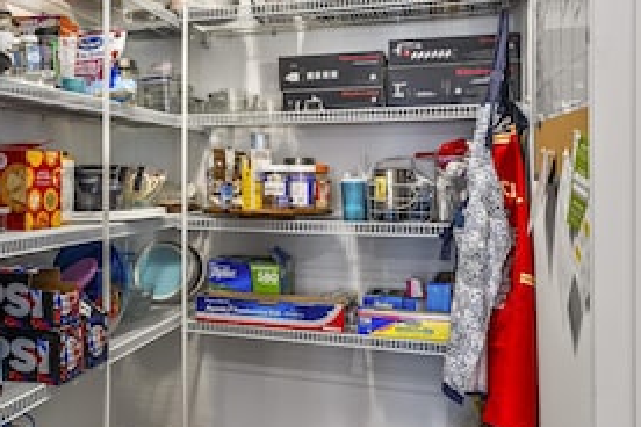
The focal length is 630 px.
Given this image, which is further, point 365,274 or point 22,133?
point 365,274

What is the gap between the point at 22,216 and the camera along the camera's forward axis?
4.93 feet

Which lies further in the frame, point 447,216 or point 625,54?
point 447,216

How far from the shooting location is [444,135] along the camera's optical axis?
242 centimetres

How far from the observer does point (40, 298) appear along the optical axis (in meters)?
1.53

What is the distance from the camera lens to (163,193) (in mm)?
2455

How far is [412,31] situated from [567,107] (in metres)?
1.15

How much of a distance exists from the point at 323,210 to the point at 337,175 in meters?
0.26

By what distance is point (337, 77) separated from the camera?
7.46 feet

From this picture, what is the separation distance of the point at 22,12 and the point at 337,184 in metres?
1.34

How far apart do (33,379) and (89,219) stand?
0.53m

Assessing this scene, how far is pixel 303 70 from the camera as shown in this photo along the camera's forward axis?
2.30 m

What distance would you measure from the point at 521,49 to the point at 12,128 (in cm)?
169

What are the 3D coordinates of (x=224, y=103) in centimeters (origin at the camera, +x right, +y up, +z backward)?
(-39, 43, -242)

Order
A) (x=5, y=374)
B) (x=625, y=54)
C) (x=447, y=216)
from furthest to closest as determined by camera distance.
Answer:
(x=447, y=216)
(x=5, y=374)
(x=625, y=54)

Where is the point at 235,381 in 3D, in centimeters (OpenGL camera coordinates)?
(-37, -69, -264)

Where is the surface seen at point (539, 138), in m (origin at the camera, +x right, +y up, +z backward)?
(0.53, 0.20, -1.77)

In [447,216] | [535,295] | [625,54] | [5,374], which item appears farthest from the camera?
[447,216]

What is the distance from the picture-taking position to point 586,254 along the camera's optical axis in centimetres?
121

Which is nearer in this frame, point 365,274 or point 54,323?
point 54,323

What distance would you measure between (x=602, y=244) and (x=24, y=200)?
1255 mm

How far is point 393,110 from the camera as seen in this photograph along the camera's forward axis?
2206 millimetres

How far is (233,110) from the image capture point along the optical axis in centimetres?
239
